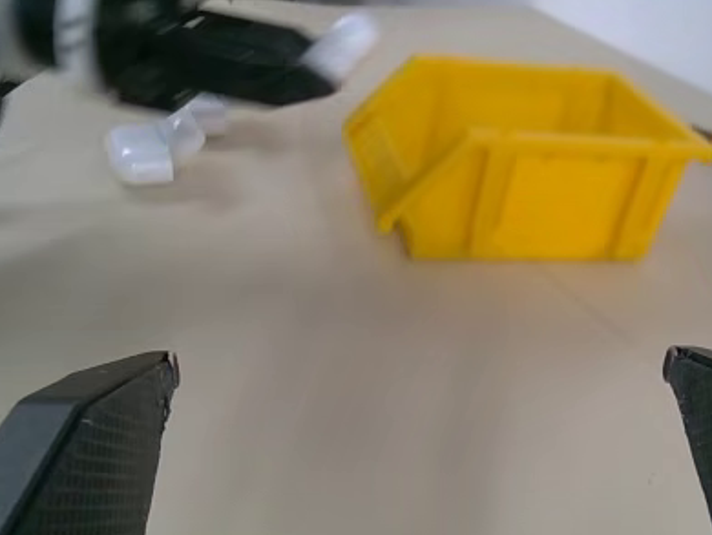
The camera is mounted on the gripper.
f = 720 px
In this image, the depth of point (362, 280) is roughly 36.3 centimetres.
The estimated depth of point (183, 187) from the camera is 42.1 centimetres.
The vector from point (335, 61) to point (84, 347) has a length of 16.2 centimetres.
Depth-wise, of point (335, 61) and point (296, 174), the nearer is point (335, 61).
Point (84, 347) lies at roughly 29.7 centimetres from the camera.
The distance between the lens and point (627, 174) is 36.9 centimetres.
